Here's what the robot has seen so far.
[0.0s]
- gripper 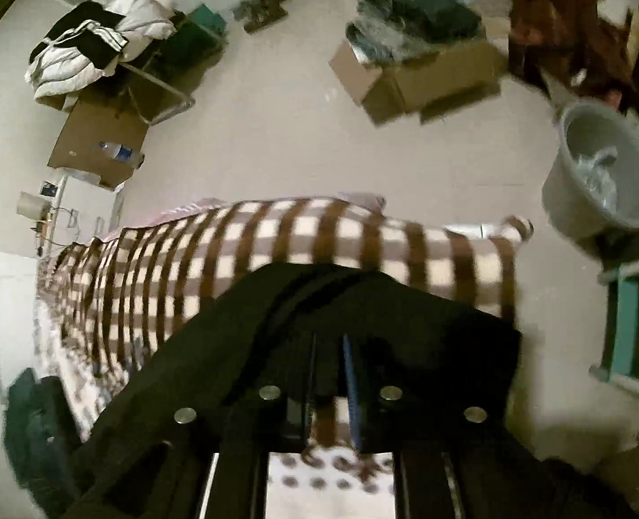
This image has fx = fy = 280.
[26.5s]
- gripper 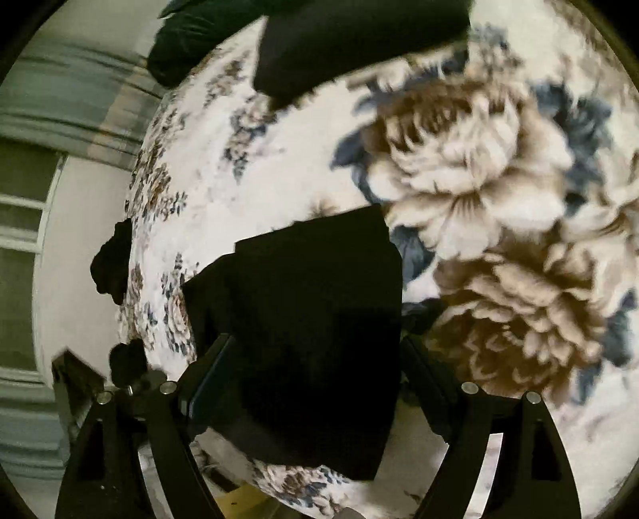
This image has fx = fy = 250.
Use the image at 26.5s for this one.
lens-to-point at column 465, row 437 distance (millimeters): 43
